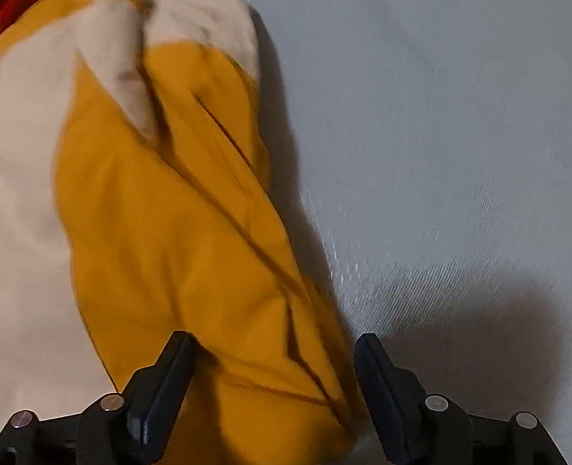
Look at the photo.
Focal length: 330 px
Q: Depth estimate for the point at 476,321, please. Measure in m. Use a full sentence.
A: From the viewpoint of this photo, the point at 476,321 is 0.134m away.
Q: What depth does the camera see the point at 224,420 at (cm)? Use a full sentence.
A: The camera sees the point at 224,420 at a depth of 10.3cm.
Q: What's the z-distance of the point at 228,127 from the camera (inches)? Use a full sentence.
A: From where the picture was taken, the point at 228,127 is about 5.7in away.
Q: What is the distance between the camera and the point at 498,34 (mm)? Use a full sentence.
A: From where the picture was taken, the point at 498,34 is about 171mm away.
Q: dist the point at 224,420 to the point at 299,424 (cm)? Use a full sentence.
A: Going straight from the point at 224,420 to the point at 299,424 covers 2.7cm.
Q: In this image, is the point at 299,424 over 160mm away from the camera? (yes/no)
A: No.
